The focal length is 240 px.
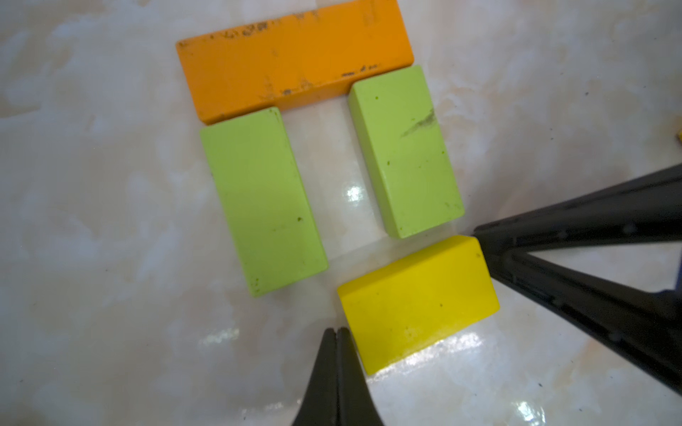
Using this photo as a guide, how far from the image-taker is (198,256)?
3.81 inches

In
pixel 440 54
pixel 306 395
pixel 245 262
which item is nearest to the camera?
pixel 306 395

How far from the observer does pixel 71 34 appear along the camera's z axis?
0.093 m

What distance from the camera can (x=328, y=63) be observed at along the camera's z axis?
0.091 metres

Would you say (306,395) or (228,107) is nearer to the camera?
(306,395)

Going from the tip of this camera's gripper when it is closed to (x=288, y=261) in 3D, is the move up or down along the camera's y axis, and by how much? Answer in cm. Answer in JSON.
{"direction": "up", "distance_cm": 3.2}

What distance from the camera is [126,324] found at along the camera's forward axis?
0.093 m

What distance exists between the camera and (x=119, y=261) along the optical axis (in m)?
0.093

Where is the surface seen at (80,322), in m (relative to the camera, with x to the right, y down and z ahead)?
(-0.098, 0.041, 0.091)

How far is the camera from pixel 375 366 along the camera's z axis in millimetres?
85

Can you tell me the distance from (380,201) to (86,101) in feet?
0.400

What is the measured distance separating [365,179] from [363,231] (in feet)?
0.072

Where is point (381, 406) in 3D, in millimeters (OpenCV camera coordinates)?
(19, 82, 104)

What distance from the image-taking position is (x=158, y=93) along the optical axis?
96 mm

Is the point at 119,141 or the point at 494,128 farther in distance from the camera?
the point at 494,128

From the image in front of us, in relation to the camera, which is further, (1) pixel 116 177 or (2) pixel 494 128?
(2) pixel 494 128

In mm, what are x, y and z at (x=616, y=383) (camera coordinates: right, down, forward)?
(140, 83, 120)

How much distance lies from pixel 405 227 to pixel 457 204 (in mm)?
23

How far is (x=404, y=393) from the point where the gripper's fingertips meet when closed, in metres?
0.041

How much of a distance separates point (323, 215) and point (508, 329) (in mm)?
102

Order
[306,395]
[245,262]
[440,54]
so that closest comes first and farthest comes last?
[306,395]
[245,262]
[440,54]

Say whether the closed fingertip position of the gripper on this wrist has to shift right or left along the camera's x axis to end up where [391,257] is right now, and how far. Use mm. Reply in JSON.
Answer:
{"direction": "right", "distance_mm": 24}

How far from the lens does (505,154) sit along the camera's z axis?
116 mm

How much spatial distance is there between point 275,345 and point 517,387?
11.5 centimetres

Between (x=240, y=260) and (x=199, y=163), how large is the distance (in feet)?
0.140

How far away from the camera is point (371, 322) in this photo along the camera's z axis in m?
0.086

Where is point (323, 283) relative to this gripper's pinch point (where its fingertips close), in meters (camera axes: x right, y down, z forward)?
(-0.006, -0.020, 0.008)
